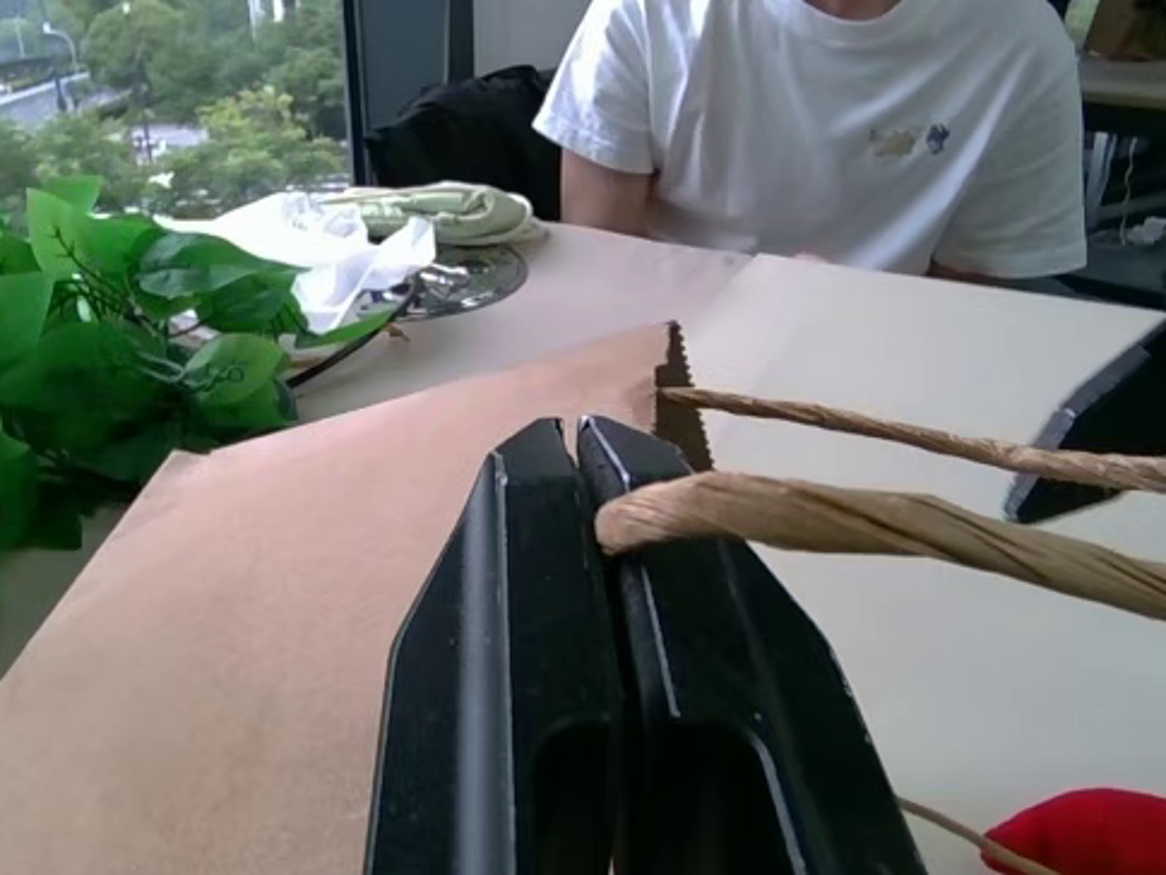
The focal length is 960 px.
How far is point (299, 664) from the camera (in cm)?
16.6
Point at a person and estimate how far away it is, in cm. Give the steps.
Location: (859, 63)
Edge pixels: (563, 54), (1075, 54)
Size in the image = 1075 - 563 = 512 px
Real size: about 46.1 cm
Depth = focal length * real size / size in the image = 960 * 46.1 / 512 = 86.4 cm
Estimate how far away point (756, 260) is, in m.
0.797
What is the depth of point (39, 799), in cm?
16.4
